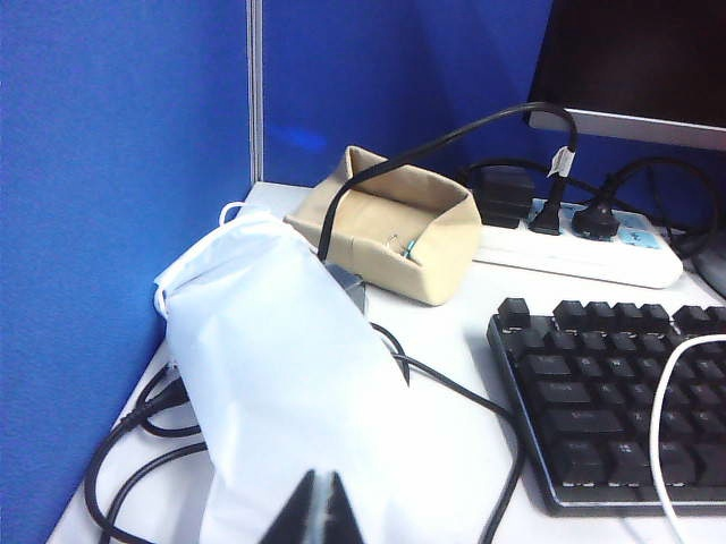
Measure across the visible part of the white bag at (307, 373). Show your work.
True size ~ 9.6 cm
Edge pixels: (190, 395), (392, 358)
Apparent size = sqrt((392 - 190)**2 + (395 - 358)**2) = 205 px
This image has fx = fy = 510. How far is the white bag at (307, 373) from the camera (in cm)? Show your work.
Distance from the camera = focal length * true size / apparent size = 510 * 9.6 / 205 = 23.9 cm
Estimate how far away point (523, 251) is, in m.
0.45
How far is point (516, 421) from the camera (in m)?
0.30
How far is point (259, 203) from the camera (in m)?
0.52
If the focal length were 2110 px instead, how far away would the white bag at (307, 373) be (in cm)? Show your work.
Distance from the camera = focal length * true size / apparent size = 2110 * 9.6 / 205 = 98.8 cm
